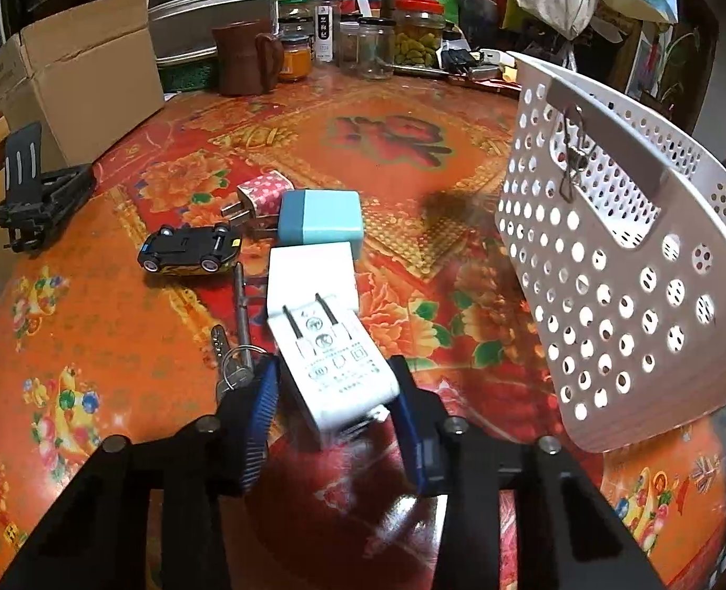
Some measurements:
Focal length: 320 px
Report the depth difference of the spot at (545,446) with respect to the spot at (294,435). Around -6.4 centimetres
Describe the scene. A black gripper holds a white plug-in charger above a table with a colourful floral pattern. Nearby are more chargers, a small black toy car, and some keys, with a perforated light-coloured basket on the right. A cardboard box, a brown mug and several jars are towards the back.
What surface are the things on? They are on a glossy red and orange table surface with a floral pattern.
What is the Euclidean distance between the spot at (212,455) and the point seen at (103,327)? Around 14.7 centimetres
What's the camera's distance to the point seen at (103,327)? Around 15.1 centimetres
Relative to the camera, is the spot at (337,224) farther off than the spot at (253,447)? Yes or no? Yes
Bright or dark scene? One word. Bright
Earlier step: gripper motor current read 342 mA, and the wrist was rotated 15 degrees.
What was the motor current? The gripper motor current was 342 mA.
